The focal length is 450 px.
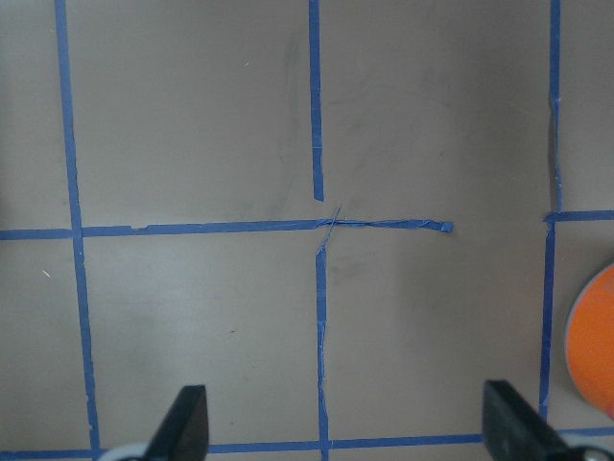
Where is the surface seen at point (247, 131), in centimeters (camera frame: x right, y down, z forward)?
(-5.9, -9.9, 43.7)

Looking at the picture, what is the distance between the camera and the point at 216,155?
44.0 centimetres

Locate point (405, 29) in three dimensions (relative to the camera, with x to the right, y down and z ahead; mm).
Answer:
(94, -196, 429)

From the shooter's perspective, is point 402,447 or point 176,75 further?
point 402,447

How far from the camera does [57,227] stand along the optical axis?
445 mm

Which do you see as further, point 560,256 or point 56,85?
point 560,256

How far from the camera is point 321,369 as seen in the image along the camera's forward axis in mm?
466

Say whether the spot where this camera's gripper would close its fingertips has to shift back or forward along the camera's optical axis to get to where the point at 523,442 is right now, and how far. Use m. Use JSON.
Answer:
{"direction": "back", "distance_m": 0.043}

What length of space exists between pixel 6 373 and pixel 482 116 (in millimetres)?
552

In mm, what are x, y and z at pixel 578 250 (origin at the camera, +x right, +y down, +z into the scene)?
(277, 19, 457)

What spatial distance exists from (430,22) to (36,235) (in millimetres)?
441

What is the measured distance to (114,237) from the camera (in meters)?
0.447

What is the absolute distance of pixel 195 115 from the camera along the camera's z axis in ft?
1.427

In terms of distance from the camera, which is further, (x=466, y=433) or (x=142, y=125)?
(x=466, y=433)

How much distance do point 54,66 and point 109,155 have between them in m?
0.098

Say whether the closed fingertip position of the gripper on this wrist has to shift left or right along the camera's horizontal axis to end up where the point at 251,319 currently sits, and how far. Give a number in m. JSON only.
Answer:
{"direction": "left", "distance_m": 0.070}

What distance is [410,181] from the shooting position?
446 mm

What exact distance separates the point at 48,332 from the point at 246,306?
0.205m

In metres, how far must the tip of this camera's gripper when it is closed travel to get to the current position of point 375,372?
0.325

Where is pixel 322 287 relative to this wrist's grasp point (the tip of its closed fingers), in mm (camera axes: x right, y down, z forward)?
(3, -1, 296)

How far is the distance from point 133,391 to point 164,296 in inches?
4.25

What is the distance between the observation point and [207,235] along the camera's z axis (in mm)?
449

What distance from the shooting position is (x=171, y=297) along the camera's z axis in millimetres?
455

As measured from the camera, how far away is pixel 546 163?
0.447m

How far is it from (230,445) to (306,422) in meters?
0.085
